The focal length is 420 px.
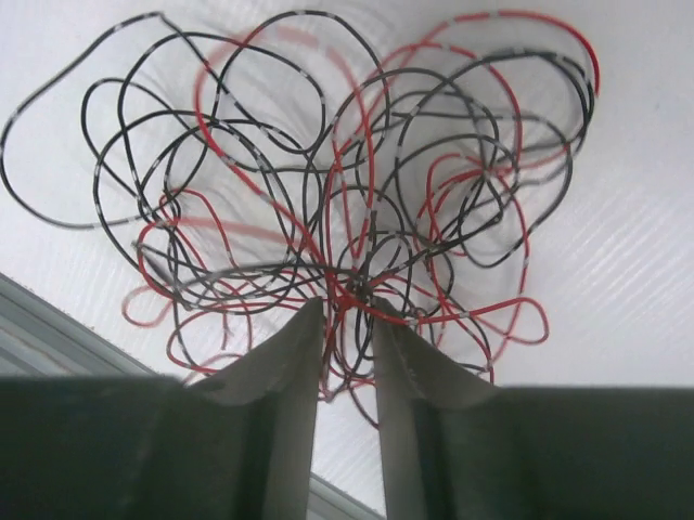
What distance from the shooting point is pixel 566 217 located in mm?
170

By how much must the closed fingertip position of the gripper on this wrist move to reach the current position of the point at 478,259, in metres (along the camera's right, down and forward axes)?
(0.053, -0.017, 0.031)

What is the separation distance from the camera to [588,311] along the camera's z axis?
0.180 meters

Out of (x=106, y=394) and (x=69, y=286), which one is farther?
(x=69, y=286)

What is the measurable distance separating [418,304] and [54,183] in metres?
0.180

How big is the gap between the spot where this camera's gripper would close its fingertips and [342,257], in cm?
4.2

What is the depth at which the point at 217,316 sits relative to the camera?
217mm

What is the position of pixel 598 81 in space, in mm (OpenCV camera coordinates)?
(84, -61, 150)

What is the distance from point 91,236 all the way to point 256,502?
0.190 meters

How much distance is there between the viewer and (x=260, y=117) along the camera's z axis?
0.579 ft

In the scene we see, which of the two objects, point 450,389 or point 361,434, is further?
point 361,434

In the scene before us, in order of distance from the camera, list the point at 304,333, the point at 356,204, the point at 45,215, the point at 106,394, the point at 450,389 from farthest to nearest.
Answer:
the point at 45,215 → the point at 356,204 → the point at 304,333 → the point at 450,389 → the point at 106,394

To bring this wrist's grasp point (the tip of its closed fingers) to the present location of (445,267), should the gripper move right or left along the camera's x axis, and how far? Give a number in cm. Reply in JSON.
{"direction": "right", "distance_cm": 4.0}

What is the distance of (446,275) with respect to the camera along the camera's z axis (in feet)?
0.607

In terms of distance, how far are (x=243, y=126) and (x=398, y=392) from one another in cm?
13.4

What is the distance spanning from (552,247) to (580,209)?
0.059 feet

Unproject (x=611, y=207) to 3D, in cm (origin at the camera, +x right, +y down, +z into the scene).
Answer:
(9.8, -1.9, 16.5)

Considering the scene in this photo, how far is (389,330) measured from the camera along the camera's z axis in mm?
116

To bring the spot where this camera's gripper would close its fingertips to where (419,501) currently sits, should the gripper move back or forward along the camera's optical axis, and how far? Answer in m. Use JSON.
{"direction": "back", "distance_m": 0.080}

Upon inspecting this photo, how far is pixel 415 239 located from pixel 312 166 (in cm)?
5.3

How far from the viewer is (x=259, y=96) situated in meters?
0.174

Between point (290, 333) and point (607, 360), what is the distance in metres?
0.148

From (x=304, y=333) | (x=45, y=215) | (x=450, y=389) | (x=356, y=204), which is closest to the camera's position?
(x=450, y=389)

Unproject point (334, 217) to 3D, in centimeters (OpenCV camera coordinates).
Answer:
(-0.9, -1.7, 18.3)

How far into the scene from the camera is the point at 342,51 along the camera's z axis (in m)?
0.164

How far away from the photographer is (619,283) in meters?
0.173

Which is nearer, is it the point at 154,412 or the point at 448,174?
the point at 154,412
